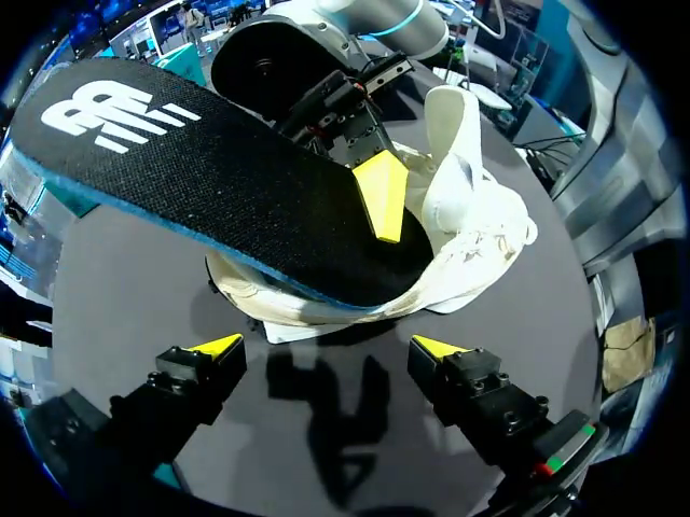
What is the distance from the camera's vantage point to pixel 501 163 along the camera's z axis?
278 mm

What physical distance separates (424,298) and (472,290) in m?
0.06

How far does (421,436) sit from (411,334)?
9.8 centimetres

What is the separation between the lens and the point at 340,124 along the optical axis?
115mm

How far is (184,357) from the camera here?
6.1 centimetres

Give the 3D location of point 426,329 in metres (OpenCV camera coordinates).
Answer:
(0.077, 0.062, 0.183)

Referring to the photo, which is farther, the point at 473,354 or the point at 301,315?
the point at 301,315

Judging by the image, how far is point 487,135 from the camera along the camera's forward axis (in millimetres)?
310

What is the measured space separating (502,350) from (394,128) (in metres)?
0.32

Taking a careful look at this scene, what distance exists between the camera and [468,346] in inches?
6.88

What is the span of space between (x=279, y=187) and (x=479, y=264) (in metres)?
0.15

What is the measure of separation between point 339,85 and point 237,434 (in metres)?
0.27

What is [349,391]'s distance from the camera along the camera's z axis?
6.39 inches

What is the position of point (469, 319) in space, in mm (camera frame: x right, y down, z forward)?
(124, 58, 185)

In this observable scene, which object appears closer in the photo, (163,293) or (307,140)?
(307,140)

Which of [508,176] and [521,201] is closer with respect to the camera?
[521,201]

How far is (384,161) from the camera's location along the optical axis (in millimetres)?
95

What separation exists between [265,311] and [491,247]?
0.531ft

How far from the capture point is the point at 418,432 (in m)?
0.14

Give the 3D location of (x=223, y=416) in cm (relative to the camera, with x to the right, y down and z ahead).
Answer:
(-10.1, 14.0, 14.7)

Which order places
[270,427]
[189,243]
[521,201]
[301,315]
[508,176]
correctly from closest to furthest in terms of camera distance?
1. [301,315]
2. [270,427]
3. [521,201]
4. [189,243]
5. [508,176]

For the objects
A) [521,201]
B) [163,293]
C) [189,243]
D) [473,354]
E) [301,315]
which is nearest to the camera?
[473,354]

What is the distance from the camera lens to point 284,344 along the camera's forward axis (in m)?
0.18
